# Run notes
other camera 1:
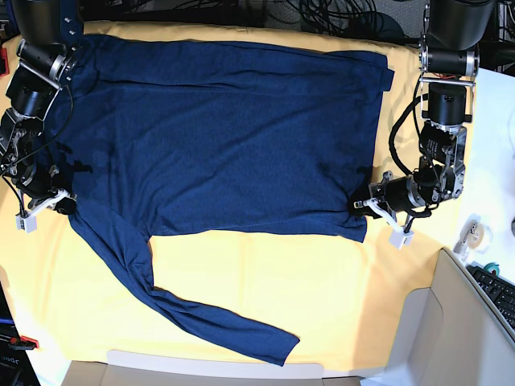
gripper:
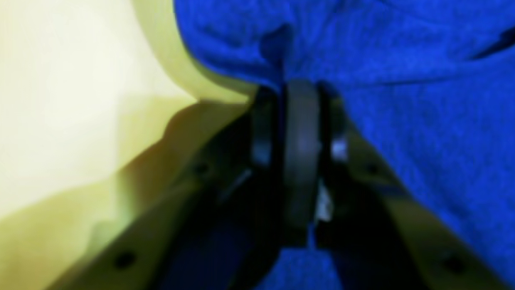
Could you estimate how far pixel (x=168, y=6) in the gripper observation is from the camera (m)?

0.113

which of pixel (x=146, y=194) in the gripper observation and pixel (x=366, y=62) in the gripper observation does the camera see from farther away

pixel (x=366, y=62) in the gripper observation

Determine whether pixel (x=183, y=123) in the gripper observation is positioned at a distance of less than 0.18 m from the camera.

yes

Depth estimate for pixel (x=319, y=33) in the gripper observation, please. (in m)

0.131

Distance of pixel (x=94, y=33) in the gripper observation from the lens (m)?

0.103

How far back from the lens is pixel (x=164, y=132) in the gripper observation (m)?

0.116

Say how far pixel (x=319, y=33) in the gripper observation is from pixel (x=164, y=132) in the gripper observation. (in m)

0.062

